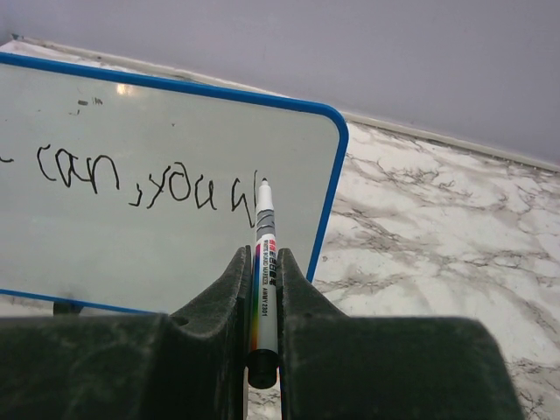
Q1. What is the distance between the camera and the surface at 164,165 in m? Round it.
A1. 0.23

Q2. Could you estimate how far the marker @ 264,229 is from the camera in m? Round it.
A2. 0.16

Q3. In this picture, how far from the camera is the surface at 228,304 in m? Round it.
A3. 0.09

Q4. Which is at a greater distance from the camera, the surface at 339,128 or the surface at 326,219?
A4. surface at 326,219

